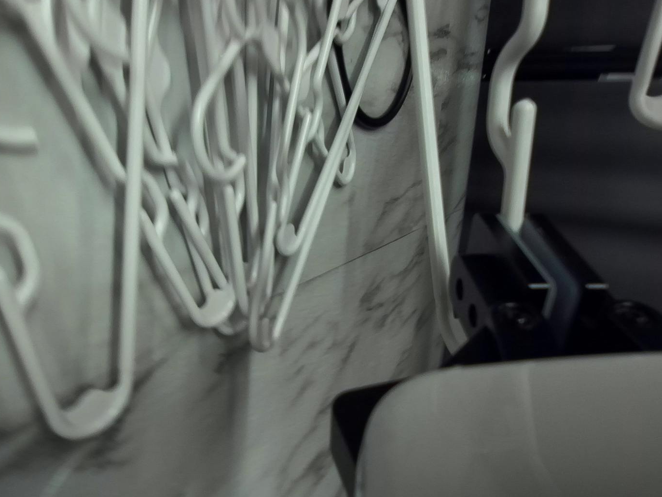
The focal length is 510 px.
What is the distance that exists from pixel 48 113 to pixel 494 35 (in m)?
0.77

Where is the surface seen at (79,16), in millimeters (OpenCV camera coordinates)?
(-98, -91, 196)

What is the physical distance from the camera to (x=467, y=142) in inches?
25.42

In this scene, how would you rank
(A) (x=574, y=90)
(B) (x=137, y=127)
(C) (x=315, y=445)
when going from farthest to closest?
(A) (x=574, y=90) → (C) (x=315, y=445) → (B) (x=137, y=127)

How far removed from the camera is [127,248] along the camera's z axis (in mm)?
231

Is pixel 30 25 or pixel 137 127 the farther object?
pixel 137 127

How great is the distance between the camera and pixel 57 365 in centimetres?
20.5

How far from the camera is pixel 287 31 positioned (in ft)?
1.06

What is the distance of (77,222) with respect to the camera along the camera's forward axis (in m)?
0.21

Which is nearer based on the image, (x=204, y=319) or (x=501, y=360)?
(x=501, y=360)

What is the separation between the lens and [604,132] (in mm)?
771

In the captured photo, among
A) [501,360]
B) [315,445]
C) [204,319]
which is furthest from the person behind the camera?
[315,445]

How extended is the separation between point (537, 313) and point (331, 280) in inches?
11.15

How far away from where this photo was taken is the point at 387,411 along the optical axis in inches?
2.92

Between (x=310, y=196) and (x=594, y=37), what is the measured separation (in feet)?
1.97

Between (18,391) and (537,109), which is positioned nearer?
(18,391)

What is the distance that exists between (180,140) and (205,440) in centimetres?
16.8

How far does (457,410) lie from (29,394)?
0.619 feet

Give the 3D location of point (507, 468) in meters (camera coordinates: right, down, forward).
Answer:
(0.022, 0.027, 0.064)

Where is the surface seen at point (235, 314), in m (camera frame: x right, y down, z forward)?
(-0.056, 0.039, 0.299)

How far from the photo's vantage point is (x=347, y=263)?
416mm

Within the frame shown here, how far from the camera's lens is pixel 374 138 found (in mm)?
436

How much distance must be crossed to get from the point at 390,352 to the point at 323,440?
5.00 inches
